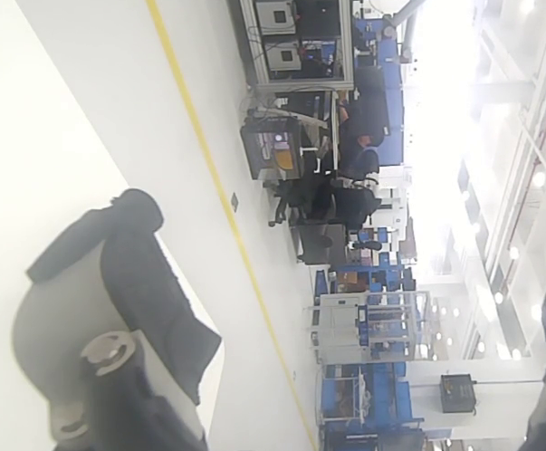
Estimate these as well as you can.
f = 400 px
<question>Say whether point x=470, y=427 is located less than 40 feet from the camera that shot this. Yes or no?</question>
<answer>yes</answer>
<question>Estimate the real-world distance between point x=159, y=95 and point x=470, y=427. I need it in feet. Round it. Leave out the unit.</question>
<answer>21</answer>
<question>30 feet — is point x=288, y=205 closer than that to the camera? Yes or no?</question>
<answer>yes</answer>
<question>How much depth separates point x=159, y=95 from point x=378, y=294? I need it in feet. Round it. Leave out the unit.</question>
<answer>13</answer>
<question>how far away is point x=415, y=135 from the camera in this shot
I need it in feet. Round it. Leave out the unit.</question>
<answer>18</answer>
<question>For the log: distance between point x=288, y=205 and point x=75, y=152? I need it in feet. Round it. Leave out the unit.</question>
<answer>12</answer>
